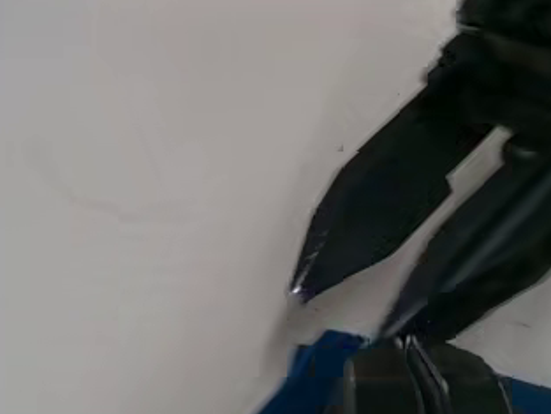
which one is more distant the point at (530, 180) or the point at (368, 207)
the point at (368, 207)

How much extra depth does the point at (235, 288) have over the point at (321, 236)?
3.5 cm

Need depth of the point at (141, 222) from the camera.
23.8 cm

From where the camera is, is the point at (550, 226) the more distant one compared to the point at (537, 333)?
no

